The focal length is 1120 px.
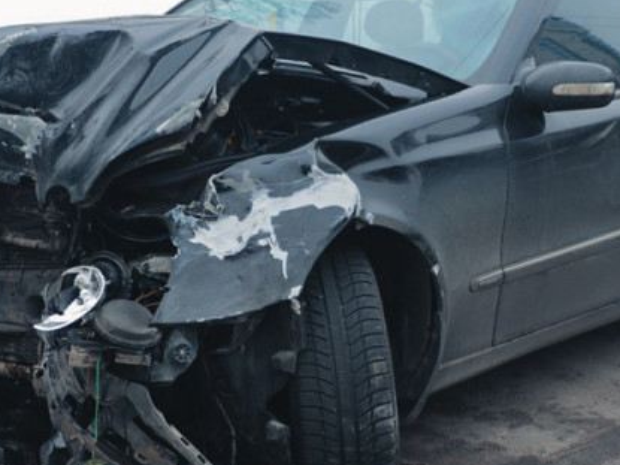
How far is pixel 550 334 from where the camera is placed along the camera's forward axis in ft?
12.9

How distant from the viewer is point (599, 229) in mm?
3993

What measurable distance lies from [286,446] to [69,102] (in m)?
1.09

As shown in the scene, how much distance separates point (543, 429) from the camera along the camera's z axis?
405 centimetres

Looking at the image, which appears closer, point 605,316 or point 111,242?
point 111,242

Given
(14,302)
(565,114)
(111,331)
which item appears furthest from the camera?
(565,114)

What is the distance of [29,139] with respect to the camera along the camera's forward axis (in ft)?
9.54

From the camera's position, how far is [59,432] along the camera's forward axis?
276 centimetres

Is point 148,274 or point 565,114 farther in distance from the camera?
point 565,114

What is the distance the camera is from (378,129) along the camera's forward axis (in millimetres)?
3155

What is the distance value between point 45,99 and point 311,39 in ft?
2.86

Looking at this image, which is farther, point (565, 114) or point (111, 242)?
point (565, 114)

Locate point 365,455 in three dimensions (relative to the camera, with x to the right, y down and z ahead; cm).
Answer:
(14, 58, 292)

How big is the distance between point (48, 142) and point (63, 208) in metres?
0.21

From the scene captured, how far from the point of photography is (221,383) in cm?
283

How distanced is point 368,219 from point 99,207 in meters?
0.73

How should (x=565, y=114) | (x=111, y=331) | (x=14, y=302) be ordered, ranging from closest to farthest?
1. (x=111, y=331)
2. (x=14, y=302)
3. (x=565, y=114)

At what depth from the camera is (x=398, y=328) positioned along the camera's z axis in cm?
334

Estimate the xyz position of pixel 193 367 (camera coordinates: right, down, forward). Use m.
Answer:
(-0.30, 0.34, 2.84)

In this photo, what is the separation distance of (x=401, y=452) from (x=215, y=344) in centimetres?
122

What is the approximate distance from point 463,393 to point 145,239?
1.83m

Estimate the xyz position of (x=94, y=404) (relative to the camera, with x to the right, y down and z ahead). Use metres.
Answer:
(-0.52, 0.41, 2.66)

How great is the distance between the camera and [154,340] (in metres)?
2.56
